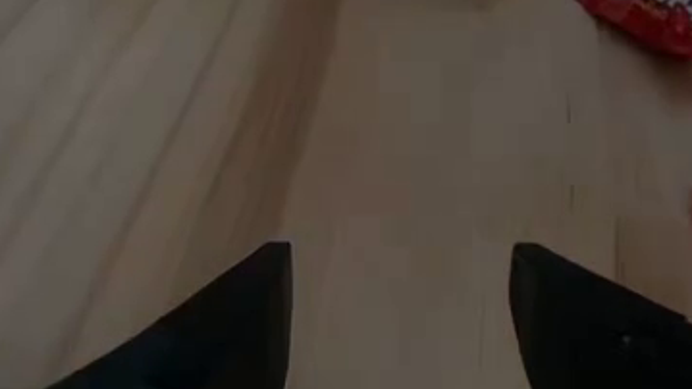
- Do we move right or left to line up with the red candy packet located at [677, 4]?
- right
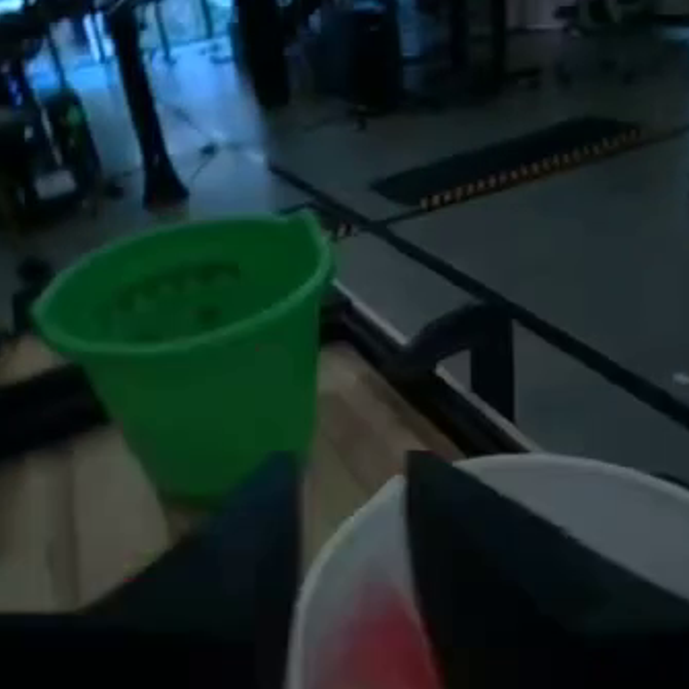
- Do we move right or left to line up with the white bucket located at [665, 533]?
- right
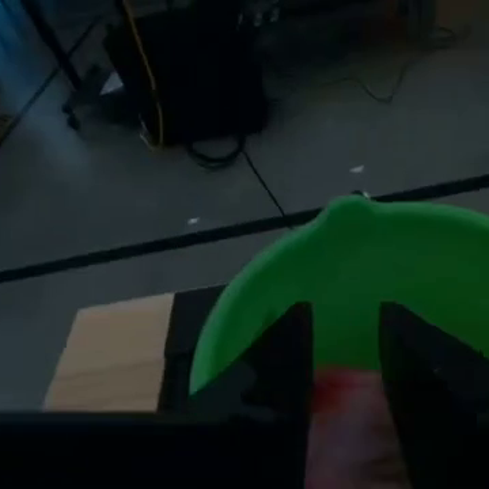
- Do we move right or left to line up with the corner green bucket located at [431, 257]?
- right
